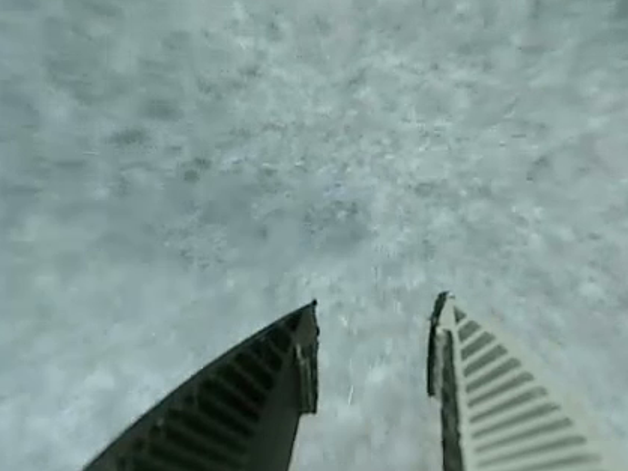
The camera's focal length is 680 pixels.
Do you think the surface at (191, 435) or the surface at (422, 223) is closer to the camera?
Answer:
the surface at (191, 435)
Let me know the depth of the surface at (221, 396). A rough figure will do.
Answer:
about 10 cm
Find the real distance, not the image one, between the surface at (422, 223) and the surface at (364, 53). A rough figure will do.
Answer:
about 4 cm
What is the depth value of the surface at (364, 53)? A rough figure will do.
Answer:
about 14 cm
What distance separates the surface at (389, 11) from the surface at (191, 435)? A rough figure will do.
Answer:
about 9 cm
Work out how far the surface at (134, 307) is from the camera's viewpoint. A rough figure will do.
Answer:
about 16 cm
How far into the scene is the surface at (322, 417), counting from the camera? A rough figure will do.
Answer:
about 16 cm
